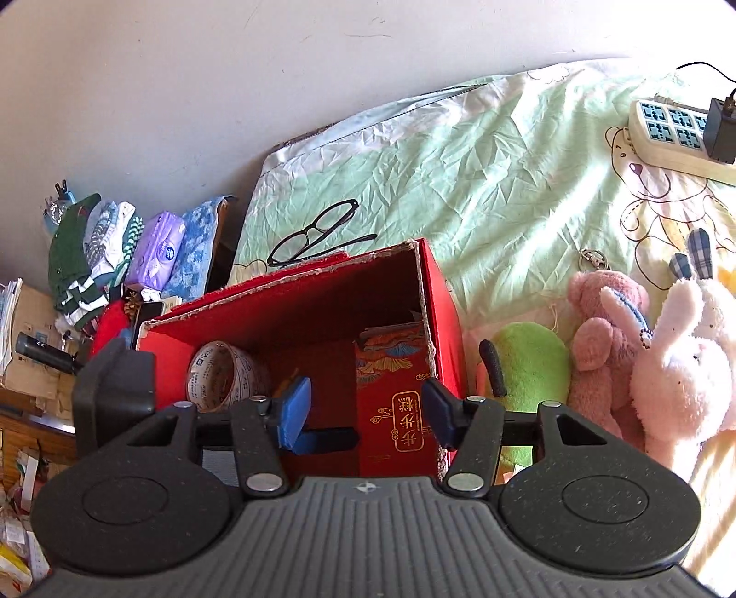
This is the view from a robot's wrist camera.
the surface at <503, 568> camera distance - 3.5cm
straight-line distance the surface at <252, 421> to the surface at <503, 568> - 6.7cm
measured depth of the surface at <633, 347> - 18.6cm
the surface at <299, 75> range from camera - 45.6cm
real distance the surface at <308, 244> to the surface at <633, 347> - 36.8cm
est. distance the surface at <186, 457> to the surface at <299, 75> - 55.9cm
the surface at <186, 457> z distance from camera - 6.0cm
